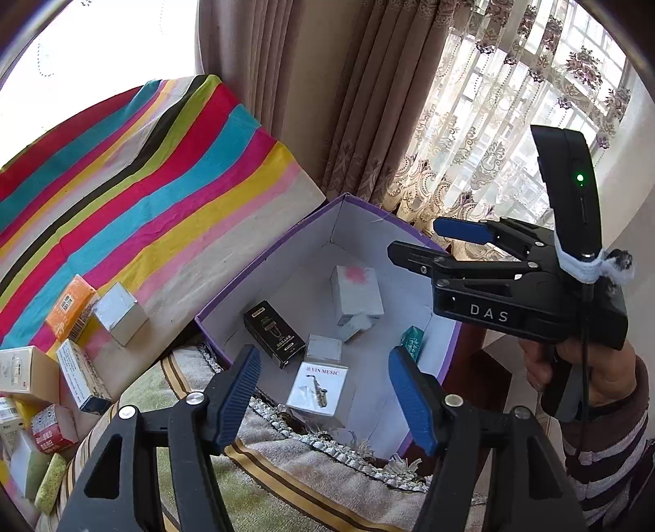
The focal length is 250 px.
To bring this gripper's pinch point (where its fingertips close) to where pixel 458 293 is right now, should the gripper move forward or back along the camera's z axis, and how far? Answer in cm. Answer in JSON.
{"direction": "back", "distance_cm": 2.1}

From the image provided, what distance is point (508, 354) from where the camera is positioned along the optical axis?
2.720ft

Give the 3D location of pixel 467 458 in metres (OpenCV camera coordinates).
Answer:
(0.038, 0.046, 0.046)

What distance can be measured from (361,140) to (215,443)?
3.271ft

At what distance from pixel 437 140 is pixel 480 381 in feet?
3.370

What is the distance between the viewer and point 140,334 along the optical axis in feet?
0.664

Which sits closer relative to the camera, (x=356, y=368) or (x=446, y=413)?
(x=446, y=413)

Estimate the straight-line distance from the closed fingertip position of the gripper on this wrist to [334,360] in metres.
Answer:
0.184

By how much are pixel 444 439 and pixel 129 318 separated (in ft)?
0.833

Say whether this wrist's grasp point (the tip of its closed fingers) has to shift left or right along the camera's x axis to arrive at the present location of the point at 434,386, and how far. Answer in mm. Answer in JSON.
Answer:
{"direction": "right", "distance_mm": 41}

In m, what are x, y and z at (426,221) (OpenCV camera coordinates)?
(0.479, -0.284, 1.074)

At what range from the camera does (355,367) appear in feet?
1.117

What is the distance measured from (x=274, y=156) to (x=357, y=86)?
64.4cm

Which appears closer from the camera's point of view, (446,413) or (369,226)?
(446,413)

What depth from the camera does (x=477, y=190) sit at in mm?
799

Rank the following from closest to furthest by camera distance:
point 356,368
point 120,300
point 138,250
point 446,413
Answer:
point 446,413 < point 120,300 < point 138,250 < point 356,368

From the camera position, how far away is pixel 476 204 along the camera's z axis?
0.849 m

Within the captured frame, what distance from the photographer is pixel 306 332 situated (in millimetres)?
355

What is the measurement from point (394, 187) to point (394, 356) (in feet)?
3.731

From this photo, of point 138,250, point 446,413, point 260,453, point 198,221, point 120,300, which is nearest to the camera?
point 446,413

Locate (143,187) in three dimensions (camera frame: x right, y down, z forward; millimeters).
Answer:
(-304, -163, 326)

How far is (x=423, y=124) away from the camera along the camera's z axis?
81.0 cm

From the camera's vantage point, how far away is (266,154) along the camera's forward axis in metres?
0.372

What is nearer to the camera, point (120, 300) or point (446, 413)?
point (446, 413)

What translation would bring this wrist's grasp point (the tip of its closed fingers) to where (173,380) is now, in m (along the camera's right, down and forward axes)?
(-0.119, 0.043, 0.035)

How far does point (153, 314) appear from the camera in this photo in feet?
0.714

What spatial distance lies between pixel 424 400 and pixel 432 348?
0.905 feet
